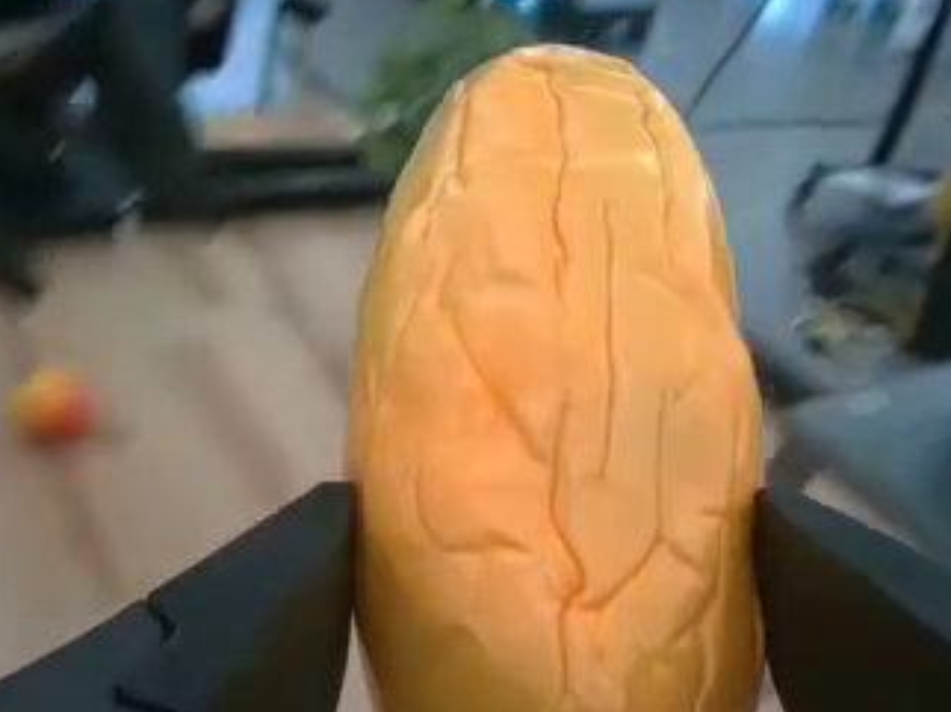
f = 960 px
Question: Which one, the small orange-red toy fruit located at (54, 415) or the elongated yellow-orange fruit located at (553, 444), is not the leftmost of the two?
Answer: the elongated yellow-orange fruit

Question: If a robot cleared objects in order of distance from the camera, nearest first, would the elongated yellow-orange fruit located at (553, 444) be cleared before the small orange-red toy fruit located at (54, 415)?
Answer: yes

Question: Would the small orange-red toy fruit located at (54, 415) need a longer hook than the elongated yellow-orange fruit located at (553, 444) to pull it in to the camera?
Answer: yes

